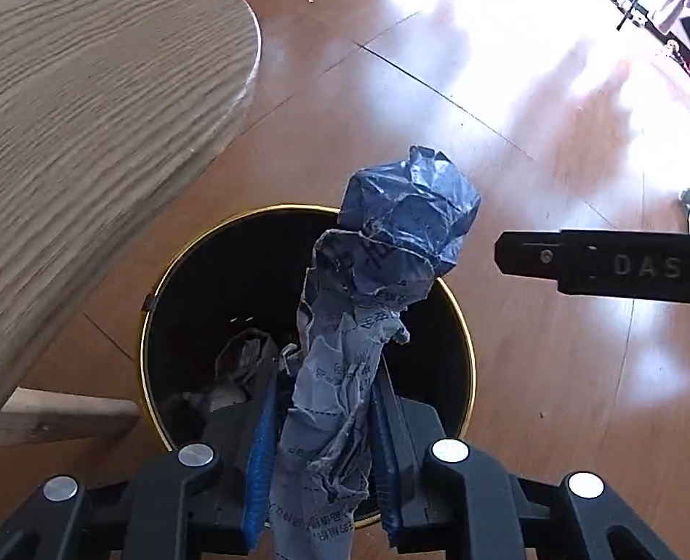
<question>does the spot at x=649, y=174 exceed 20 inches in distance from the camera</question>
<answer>yes</answer>
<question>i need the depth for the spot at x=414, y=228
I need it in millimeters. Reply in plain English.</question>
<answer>Along the camera's viewing axis, the spot at x=414, y=228 is 112 millimeters out.</answer>
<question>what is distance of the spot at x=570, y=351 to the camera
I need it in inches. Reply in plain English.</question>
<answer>The camera is separated from the spot at x=570, y=351 by 27.5 inches.</answer>
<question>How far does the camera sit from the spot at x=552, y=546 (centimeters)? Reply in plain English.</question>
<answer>The camera is separated from the spot at x=552, y=546 by 6.2 centimeters.</answer>
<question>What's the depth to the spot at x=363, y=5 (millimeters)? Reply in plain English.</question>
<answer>The spot at x=363, y=5 sits 1032 millimeters from the camera.</answer>
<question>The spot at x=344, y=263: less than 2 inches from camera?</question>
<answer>no</answer>
